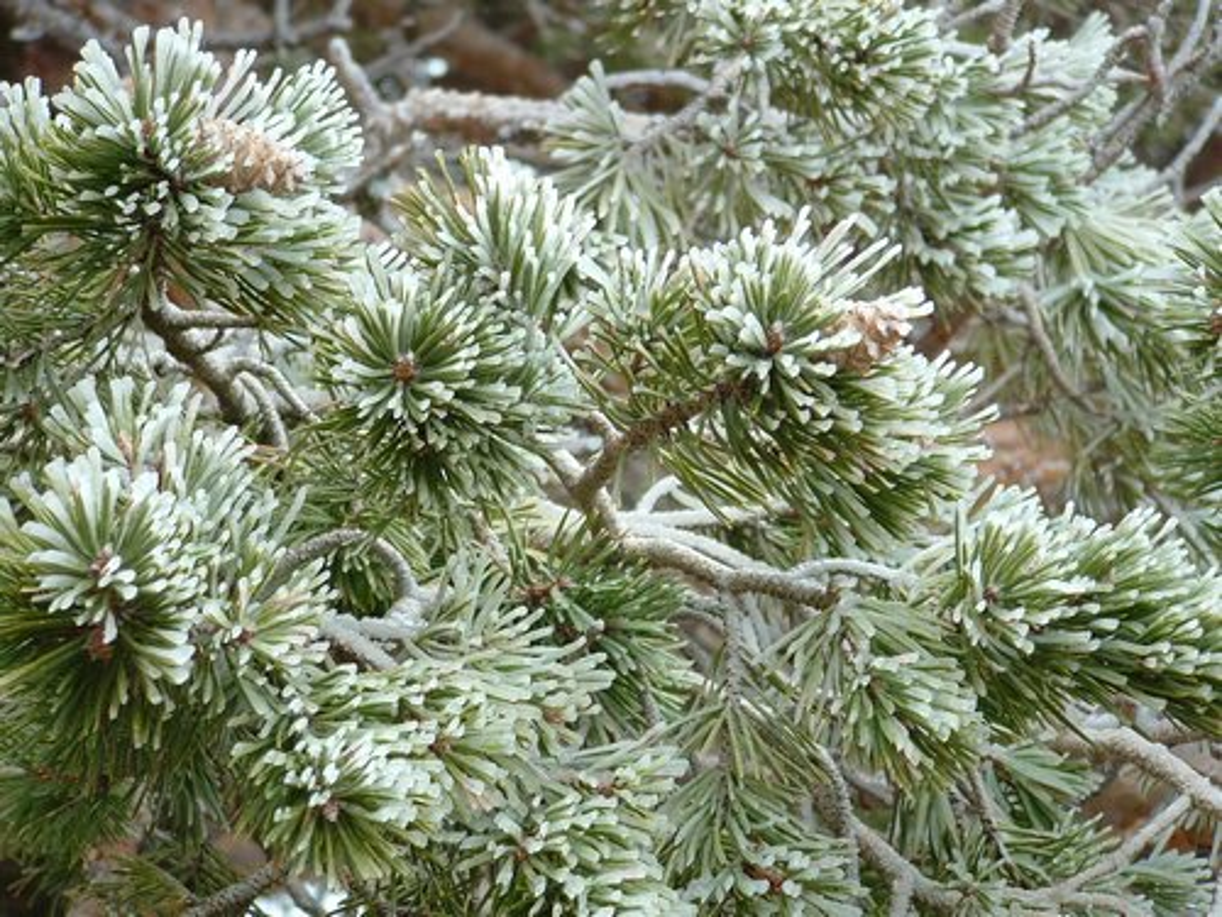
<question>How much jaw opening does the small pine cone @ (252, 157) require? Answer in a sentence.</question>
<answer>The real width of the small pine cone @ (252, 157) is roughly 24mm.</answer>
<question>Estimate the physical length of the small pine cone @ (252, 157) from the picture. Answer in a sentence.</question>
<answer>The physical length of the small pine cone @ (252, 157) comes to roughly 42mm.</answer>
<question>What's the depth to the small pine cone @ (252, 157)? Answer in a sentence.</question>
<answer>Seen from the camera, the small pine cone @ (252, 157) lies at a depth of 930mm.</answer>
